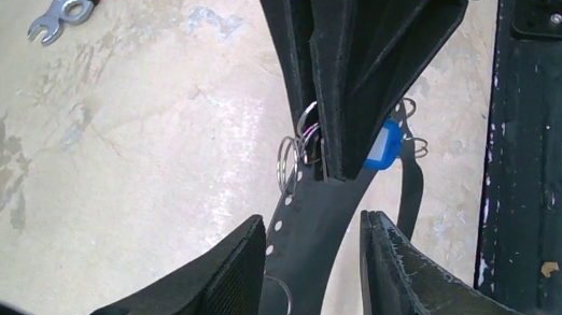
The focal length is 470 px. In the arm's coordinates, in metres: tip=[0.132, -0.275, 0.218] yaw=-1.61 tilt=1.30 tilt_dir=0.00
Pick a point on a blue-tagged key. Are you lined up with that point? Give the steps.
Blue-tagged key: at (384, 156)
Spot straight below the gripper: (333, 244)
Error right in the picture ≈ 0.020 m
Error up in the picture ≈ 0.039 m
Picture right, in the arm's axes = (cos(yaw), sin(yaw)) = (cos(-1.61), sin(-1.61)) = (-0.039, -0.999)
Picture up, in the arm's axes = (-sin(yaw), cos(yaw)) = (0.999, -0.039)
Move = error right × picture right + error up × picture up = 0.020 × (-0.039, -0.999) + 0.039 × (0.999, -0.039) = (0.038, -0.022) m
Target = tip + move = (0.132, -0.275) + (0.038, -0.022) = (0.170, -0.297) m
Distance to move = √(0.038² + (-0.022)²) = 0.044 m
Lined up (within 0.02 m)? 0.044 ≥ 0.02, so no
